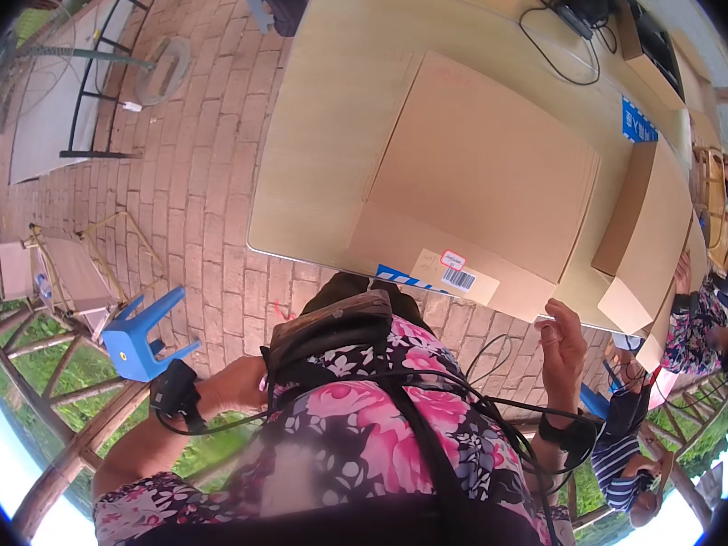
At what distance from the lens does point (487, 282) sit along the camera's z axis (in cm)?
41.2

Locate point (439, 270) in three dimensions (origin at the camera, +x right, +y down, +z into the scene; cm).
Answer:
(11.3, -0.3, 41.4)

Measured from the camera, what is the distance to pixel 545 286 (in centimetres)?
41.1

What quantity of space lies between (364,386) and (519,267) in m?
0.317

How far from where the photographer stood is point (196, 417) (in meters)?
0.259

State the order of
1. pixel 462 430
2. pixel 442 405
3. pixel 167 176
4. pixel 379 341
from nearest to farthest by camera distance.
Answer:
pixel 462 430 < pixel 442 405 < pixel 379 341 < pixel 167 176

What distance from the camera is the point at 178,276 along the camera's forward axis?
4.358ft

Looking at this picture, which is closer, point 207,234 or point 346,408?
point 346,408

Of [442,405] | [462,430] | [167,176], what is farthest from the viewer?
[167,176]

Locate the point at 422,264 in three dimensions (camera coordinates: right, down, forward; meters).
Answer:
(0.087, -0.013, 0.416)

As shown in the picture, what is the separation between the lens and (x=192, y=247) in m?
1.282

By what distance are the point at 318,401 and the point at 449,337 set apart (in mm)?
1250

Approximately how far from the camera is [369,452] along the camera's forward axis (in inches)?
6.64

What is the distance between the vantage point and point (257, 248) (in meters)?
0.488

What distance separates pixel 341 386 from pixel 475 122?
0.373 metres

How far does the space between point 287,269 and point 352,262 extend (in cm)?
88.0

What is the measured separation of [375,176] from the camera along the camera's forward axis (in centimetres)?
37.0

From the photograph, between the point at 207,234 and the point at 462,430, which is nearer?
the point at 462,430

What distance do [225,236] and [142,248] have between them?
0.655 m

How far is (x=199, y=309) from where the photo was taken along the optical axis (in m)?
1.382

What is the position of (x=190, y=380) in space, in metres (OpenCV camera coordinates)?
(-0.200, 0.124, 0.263)

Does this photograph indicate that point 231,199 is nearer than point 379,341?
No

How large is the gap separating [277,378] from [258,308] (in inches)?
42.25
